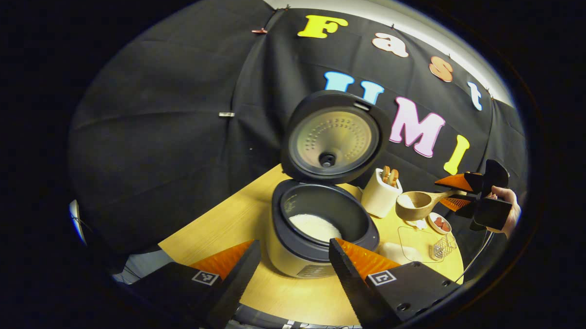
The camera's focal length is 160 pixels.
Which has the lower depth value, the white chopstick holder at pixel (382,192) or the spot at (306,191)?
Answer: the spot at (306,191)
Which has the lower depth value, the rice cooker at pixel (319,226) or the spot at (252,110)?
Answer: the rice cooker at pixel (319,226)
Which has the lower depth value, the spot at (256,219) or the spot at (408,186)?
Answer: the spot at (256,219)
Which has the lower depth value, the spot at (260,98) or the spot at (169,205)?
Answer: the spot at (169,205)
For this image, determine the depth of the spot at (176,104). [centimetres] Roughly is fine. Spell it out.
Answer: fifty centimetres
